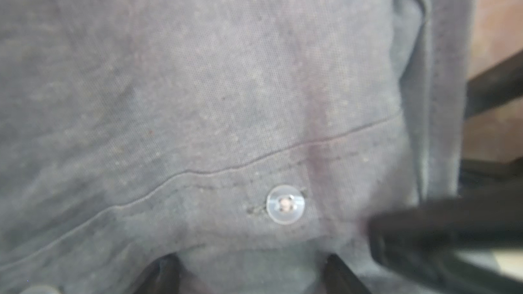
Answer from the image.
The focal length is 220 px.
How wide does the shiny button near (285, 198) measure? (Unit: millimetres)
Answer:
about 14 millimetres
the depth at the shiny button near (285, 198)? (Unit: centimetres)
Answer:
about 7.7 centimetres
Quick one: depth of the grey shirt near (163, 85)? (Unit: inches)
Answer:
about 2.8 inches
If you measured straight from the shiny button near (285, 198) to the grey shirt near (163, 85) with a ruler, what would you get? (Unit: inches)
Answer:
about 2.2 inches
